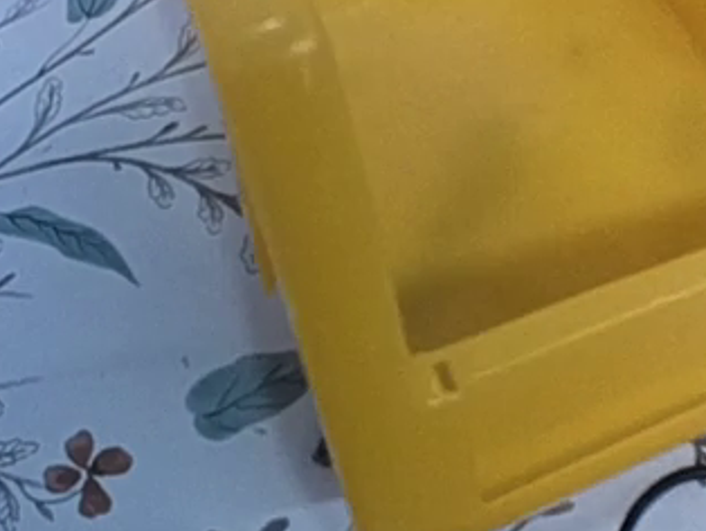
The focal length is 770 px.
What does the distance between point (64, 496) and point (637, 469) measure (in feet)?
0.327

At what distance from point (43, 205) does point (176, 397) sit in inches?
1.94

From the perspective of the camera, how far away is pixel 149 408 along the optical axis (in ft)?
0.418

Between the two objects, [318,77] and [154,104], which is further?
[154,104]

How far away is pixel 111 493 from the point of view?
121 millimetres

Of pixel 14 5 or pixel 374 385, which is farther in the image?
pixel 14 5

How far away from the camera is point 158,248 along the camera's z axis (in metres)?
0.140

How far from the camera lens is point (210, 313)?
0.443 ft

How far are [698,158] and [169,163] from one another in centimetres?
10.7

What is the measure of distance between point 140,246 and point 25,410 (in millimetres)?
37

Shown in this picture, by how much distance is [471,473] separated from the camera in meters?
0.088

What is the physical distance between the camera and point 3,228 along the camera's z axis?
14.2 centimetres

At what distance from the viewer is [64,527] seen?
118 millimetres

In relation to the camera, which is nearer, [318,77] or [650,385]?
[318,77]

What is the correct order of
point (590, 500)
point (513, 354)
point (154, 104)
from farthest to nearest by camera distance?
point (154, 104) → point (590, 500) → point (513, 354)

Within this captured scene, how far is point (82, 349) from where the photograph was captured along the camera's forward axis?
132 millimetres

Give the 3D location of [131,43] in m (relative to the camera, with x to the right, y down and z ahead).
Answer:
(-0.048, -0.050, 0.161)

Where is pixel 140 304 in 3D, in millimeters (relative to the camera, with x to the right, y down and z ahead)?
(-39, 7, 135)

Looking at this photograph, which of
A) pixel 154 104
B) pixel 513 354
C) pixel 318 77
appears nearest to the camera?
pixel 318 77

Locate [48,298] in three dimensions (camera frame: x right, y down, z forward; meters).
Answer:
(-0.057, 0.006, 0.136)

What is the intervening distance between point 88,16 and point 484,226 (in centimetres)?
10.2

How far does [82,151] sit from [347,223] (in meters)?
0.100

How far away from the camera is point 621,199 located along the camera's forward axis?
0.468 feet
